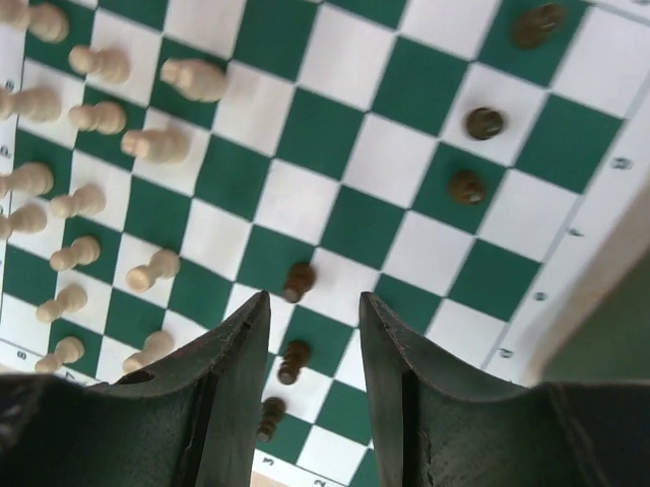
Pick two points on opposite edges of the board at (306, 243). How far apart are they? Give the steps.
Actual span ≈ 34.0 cm
Edges: (6, 243), (601, 243)
Span in pixels = 601 − 6 = 595 px
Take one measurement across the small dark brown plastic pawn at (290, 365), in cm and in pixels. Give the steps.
Actual span ≈ 2.8 cm
Edges: (282, 383), (303, 341)
Span in pixels = √((303 − 282)² + (383 − 341)²) = 47 px
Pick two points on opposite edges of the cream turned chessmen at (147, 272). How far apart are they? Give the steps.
Actual span ≈ 3.2 cm
Edges: (128, 283), (178, 256)
Span in pixels = √((178 − 128)² + (283 − 256)²) = 57 px
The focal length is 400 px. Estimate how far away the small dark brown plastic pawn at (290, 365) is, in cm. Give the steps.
Depth = focal length × actual span / span in pixels = 400 × 2.8 / 47 = 23.8 cm
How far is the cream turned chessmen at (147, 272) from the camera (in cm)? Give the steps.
Depth = focal length × actual span / span in pixels = 400 × 3.2 / 57 = 22.5 cm
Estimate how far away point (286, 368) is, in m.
0.215
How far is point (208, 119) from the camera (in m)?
0.206
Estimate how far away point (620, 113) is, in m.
0.177
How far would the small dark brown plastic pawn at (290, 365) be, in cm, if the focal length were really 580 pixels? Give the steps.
Depth = focal length × actual span / span in pixels = 580 × 2.8 / 47 = 34.6 cm
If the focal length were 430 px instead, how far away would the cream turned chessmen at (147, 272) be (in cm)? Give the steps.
Depth = focal length × actual span / span in pixels = 430 × 3.2 / 57 = 24.1 cm
